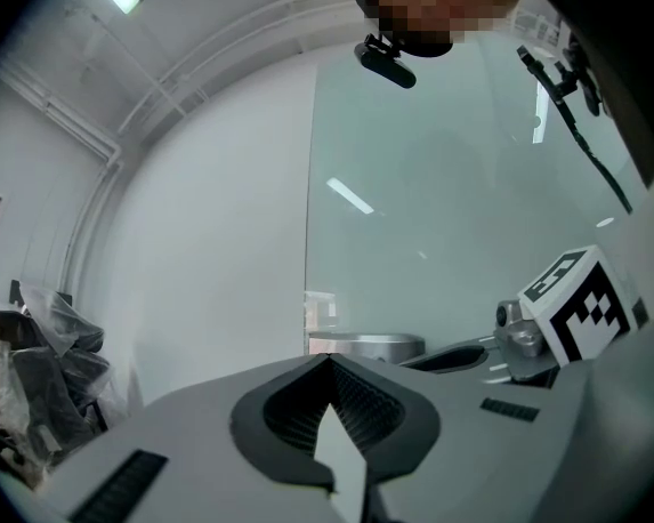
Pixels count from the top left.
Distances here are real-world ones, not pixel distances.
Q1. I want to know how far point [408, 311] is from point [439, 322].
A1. The distance is about 5.1 cm.

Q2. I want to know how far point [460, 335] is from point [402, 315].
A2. The distance is about 9.3 cm.

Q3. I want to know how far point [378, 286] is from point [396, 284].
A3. The distance is about 2.8 cm.

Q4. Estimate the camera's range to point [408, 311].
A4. About 23.7 cm from the camera.

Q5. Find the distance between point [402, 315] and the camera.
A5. 23.9 cm.

